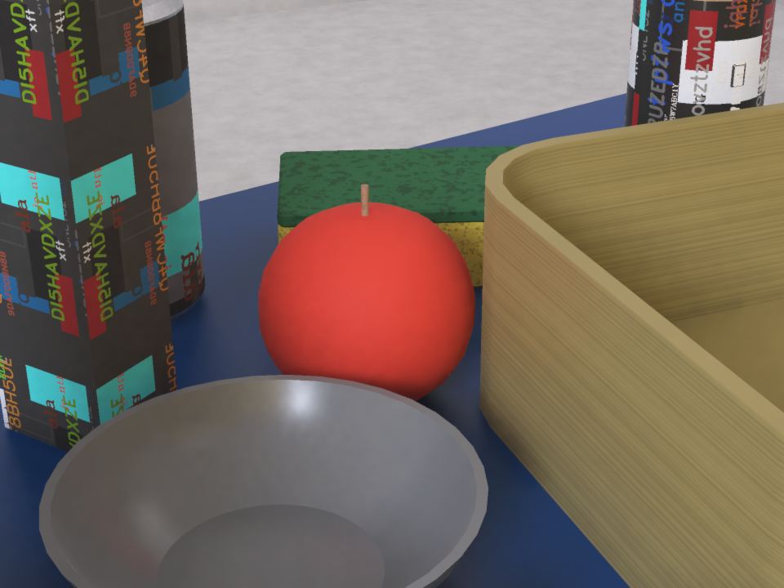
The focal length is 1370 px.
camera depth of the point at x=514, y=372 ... 16.9 inches
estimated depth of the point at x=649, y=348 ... 13.7 inches
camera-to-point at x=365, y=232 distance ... 17.2 inches
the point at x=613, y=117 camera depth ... 28.7 inches
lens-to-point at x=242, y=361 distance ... 19.5 inches
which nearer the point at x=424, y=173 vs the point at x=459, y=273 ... the point at x=459, y=273
